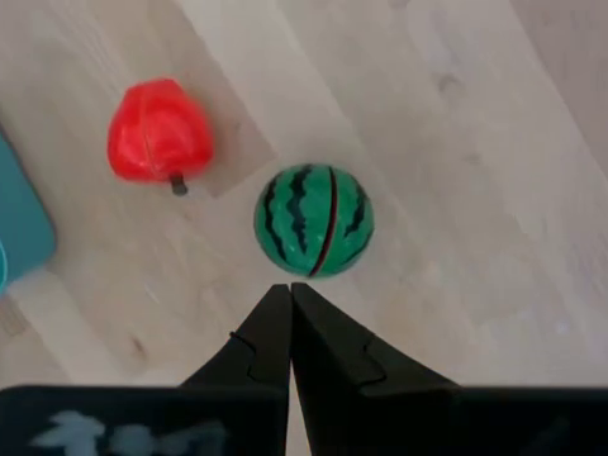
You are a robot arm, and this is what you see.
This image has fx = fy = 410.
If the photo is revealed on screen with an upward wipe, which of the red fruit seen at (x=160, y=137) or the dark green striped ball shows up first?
the dark green striped ball
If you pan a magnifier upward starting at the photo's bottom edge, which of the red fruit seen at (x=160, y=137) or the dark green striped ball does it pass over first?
the dark green striped ball
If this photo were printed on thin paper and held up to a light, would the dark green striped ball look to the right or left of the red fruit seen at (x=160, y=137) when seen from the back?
left
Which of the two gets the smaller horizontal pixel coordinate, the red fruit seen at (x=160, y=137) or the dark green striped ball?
the red fruit
